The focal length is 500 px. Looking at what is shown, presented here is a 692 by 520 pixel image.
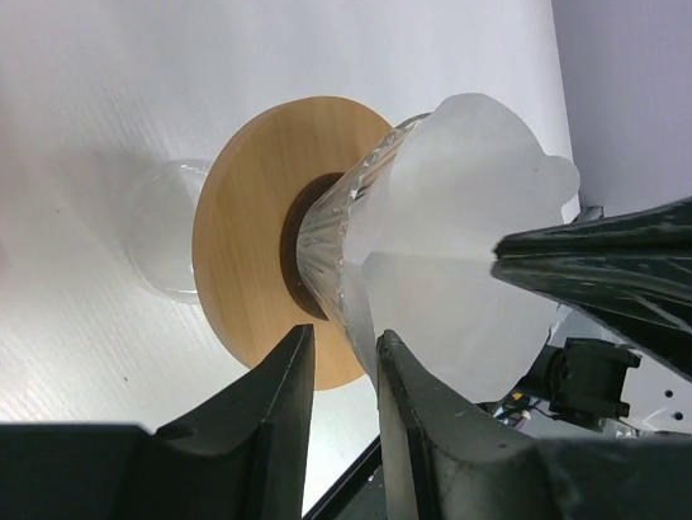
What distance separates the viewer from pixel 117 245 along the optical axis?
28.1 centimetres

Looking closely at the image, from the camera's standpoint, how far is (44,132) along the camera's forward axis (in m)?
0.252

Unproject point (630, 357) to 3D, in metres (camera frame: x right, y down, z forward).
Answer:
(0.265, 0.091, 0.458)

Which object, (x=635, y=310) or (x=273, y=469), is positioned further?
(x=635, y=310)

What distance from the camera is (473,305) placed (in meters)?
0.181

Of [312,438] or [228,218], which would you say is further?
[312,438]

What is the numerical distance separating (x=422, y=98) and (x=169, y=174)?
250mm

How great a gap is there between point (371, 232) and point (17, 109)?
0.697 ft

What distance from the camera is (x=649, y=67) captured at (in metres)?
0.611

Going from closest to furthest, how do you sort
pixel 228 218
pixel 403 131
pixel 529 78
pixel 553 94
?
pixel 403 131 < pixel 228 218 < pixel 529 78 < pixel 553 94

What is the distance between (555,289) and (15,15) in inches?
10.75

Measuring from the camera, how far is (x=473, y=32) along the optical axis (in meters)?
0.494

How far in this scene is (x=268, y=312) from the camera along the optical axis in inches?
7.25

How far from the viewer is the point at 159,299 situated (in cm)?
30.1

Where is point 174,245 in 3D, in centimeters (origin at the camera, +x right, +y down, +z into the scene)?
(-10.6, -0.9, 30.5)

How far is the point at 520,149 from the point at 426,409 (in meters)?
0.116

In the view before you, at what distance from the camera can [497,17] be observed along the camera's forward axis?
1.701 feet

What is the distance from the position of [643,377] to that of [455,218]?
37.6 centimetres

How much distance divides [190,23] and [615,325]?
11.11 inches

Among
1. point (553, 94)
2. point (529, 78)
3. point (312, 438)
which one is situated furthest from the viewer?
point (553, 94)

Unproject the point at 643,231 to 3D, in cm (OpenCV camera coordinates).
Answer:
(7.5, -0.7, 12.4)

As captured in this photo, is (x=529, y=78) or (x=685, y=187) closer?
(x=529, y=78)

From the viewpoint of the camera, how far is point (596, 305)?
14.8 centimetres
